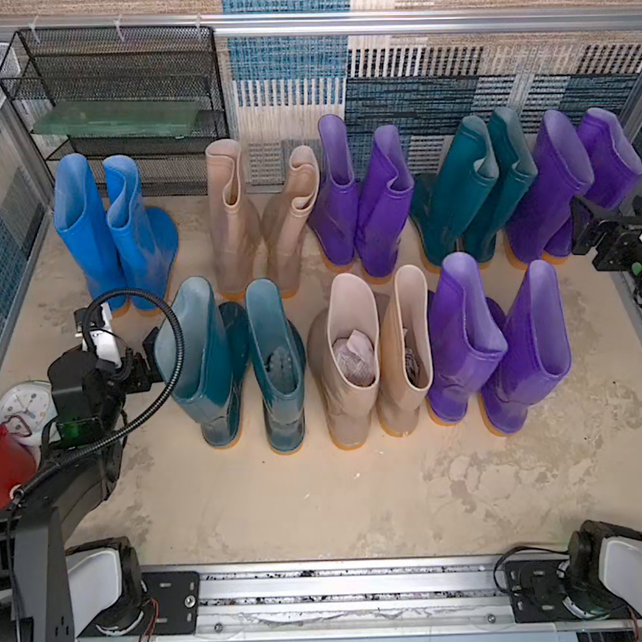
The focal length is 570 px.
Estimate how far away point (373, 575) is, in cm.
78.7
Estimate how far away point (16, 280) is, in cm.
113.1
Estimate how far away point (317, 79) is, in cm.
107.5
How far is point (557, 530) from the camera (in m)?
0.806
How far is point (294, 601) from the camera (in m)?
0.763
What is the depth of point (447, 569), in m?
0.787
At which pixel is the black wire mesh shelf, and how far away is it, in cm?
(155, 97), 109.6 cm
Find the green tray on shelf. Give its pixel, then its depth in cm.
(69, 118), 99.7 cm
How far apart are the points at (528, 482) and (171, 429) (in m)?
0.547
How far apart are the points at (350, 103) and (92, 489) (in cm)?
80.9
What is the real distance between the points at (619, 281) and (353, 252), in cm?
51.5
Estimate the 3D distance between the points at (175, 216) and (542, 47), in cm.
77.6
